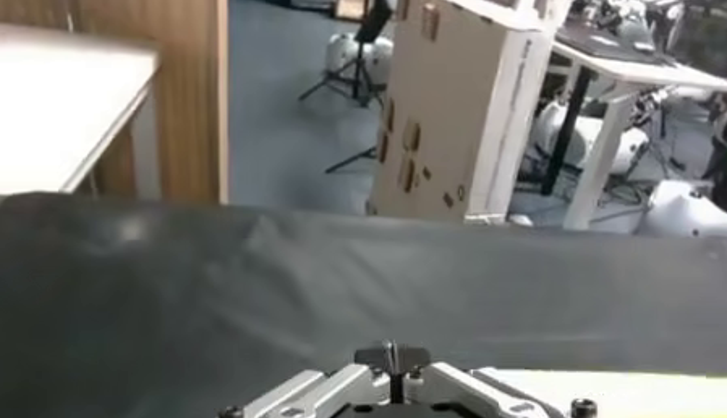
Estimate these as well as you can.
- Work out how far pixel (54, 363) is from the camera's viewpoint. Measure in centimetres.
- 29.8 cm
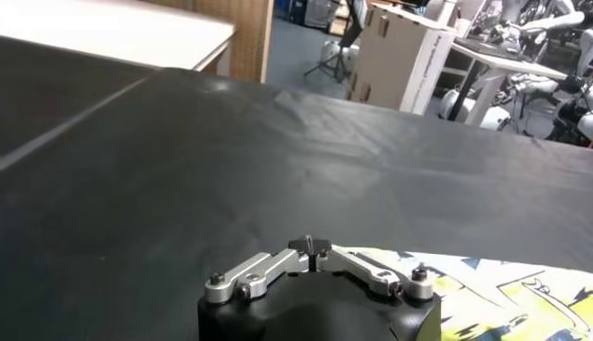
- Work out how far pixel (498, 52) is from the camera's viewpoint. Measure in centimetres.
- 134.7 cm
